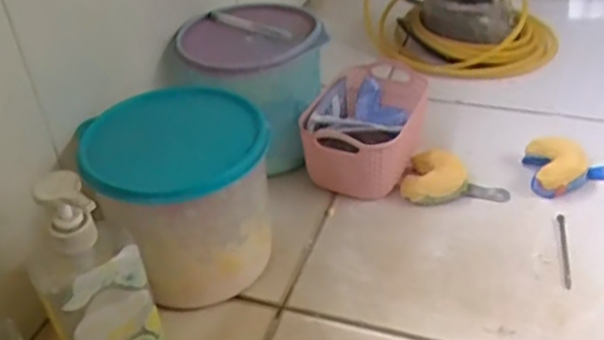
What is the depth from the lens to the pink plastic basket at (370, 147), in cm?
76.5
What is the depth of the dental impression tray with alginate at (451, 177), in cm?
69.9
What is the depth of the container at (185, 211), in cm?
61.2
